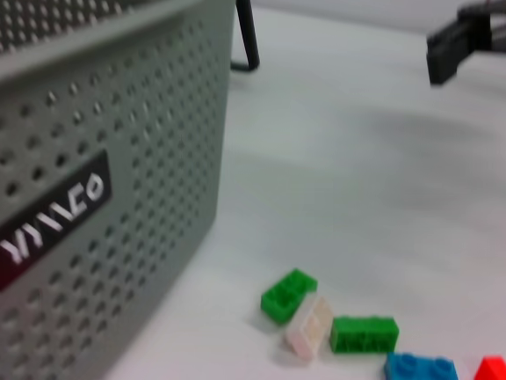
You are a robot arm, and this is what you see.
camera-frame move from the blue block @ (402, 366) to the red block @ (492, 362): 0.04 m right, 0.00 m up and 0.00 m forward
The way the green block @ (281, 301) must go, vertically in the frame, to land at the blue block @ (402, 366) is down.
Since the blue block @ (402, 366) won't move, the green block @ (281, 301) must go to the right in the image to meet it.
